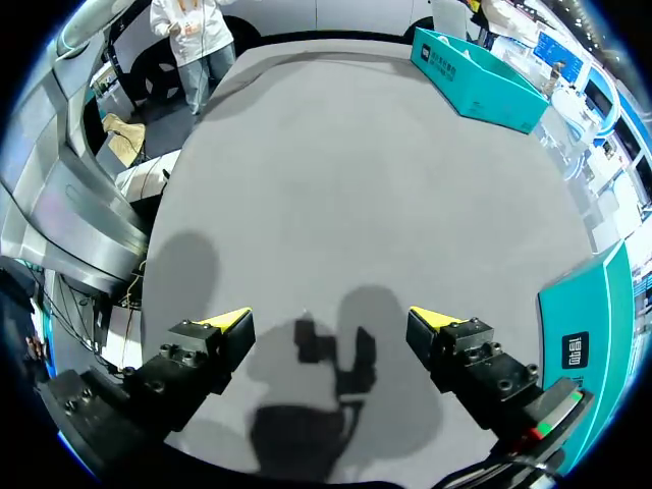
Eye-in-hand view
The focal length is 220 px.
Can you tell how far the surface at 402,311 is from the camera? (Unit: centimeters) 22.2 centimeters
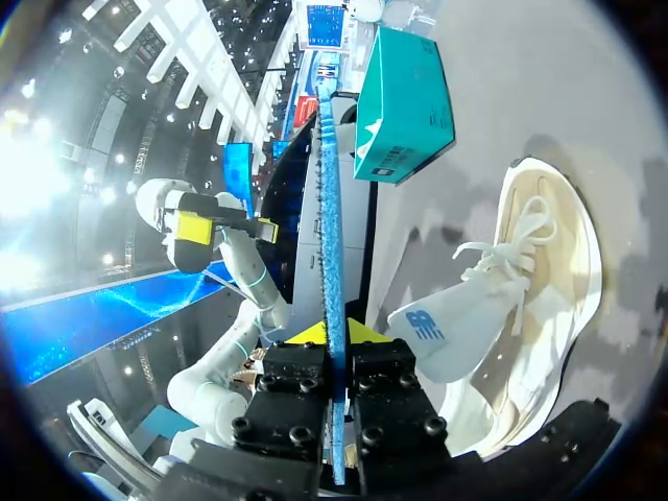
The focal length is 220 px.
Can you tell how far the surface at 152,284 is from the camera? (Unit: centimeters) 388.5 centimeters
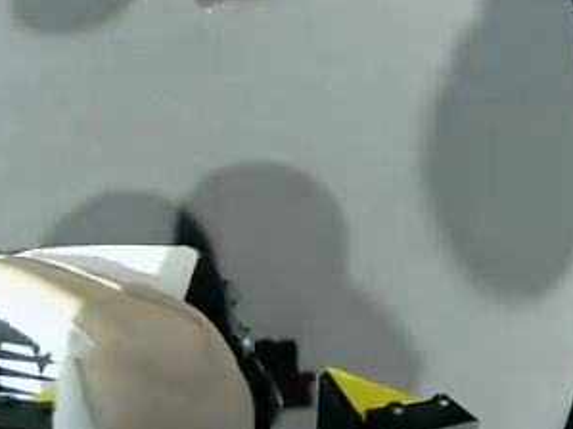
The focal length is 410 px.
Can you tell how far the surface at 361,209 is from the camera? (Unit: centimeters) 17.4 centimeters
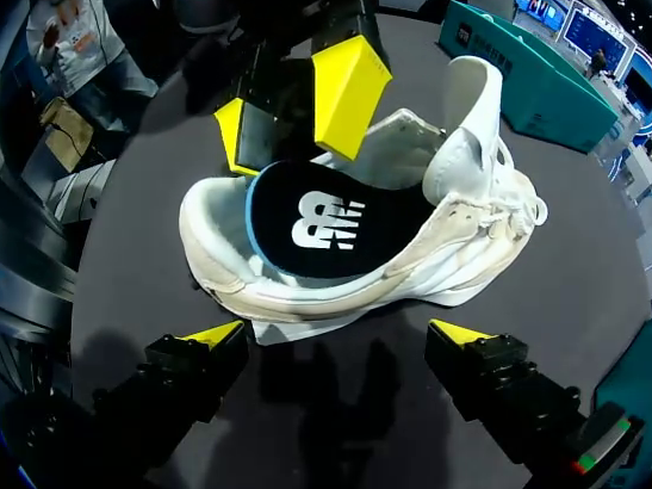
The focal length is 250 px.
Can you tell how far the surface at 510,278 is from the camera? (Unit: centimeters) 19.8 centimeters
